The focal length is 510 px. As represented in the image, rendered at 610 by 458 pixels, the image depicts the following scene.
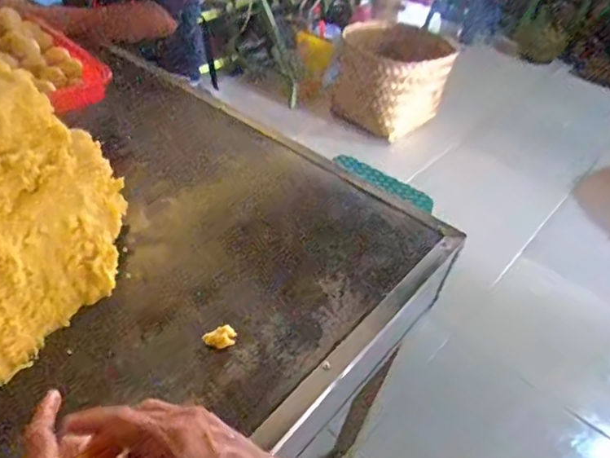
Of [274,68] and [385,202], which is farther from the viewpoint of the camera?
[274,68]

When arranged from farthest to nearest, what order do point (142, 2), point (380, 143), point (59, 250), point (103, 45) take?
point (380, 143), point (142, 2), point (103, 45), point (59, 250)

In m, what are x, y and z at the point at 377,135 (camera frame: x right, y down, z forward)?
(0.301, -0.389, 2.148)

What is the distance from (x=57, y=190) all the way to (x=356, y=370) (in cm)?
72.8

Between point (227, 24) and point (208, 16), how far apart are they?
0.10 meters

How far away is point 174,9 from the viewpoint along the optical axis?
106.3 centimetres

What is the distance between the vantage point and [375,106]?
2.00m

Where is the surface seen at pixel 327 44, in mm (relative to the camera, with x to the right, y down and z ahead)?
(103, -838, 2326)

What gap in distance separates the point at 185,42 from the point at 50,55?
0.53 metres

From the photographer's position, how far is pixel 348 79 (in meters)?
2.02

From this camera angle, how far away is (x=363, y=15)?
7.594ft

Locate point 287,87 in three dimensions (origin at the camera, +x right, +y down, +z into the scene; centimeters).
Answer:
(-8.0, -62.6, 225.7)

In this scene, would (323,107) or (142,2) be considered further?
(323,107)

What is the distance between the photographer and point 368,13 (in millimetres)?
2276

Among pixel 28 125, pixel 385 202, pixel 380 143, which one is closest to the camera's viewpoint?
pixel 28 125

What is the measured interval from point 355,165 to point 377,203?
0.55 m

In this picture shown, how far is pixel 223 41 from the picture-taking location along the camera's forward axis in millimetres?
2372

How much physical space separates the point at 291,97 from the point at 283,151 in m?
1.54

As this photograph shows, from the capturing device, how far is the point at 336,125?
2226 millimetres

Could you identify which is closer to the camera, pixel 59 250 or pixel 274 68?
pixel 59 250

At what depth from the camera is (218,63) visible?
2.38 m

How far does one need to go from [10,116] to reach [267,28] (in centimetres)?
189.7

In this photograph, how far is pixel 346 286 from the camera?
23.80 inches
